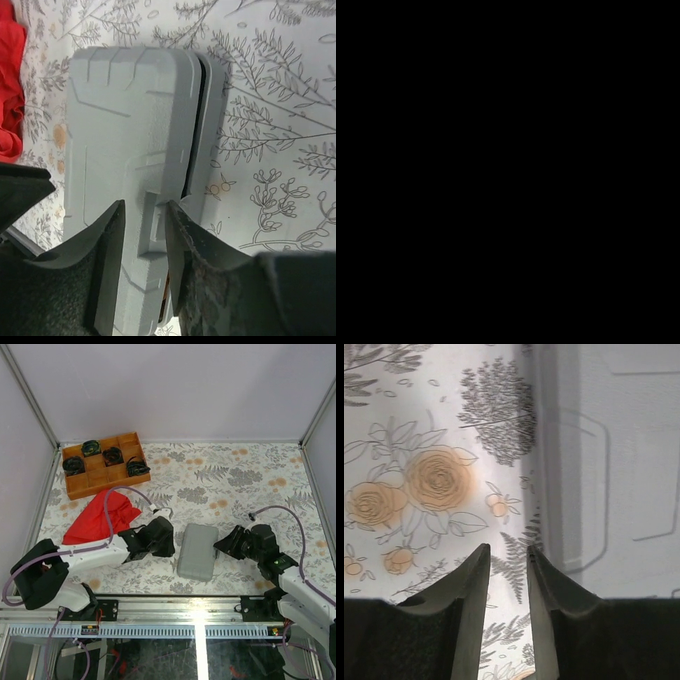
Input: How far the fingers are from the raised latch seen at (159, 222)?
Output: 2.2 cm
